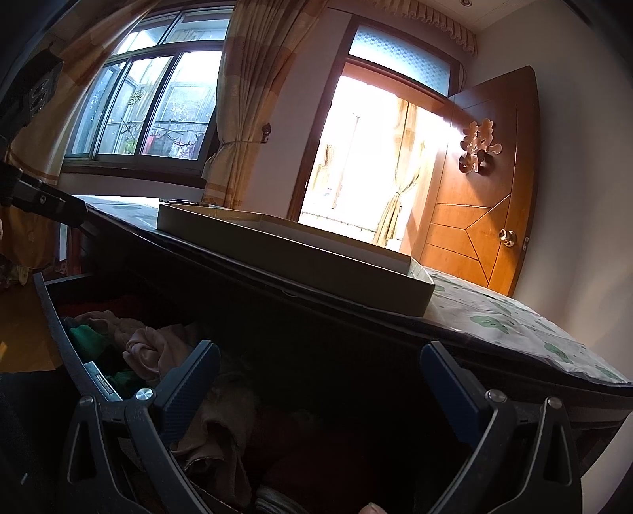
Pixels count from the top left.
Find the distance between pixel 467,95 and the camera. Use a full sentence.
The photo places pixel 467,95 at a depth of 94.9 centimeters.
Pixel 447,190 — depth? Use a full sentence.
The camera sees pixel 447,190 at a depth of 113.6 centimeters.
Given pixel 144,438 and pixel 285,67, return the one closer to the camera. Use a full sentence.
Weighing pixel 144,438 against pixel 285,67 for camera distance, the nearer is pixel 144,438.
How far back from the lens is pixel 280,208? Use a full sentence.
As far as I can tell, pixel 280,208 is 120.7 centimeters from the camera.
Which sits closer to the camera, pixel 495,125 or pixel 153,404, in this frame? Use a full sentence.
Between pixel 495,125 and pixel 153,404, the one closer to the camera is pixel 153,404.
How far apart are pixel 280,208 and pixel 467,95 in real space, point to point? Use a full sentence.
Pixel 280,208 and pixel 467,95 sit about 132.2 centimeters from each other.
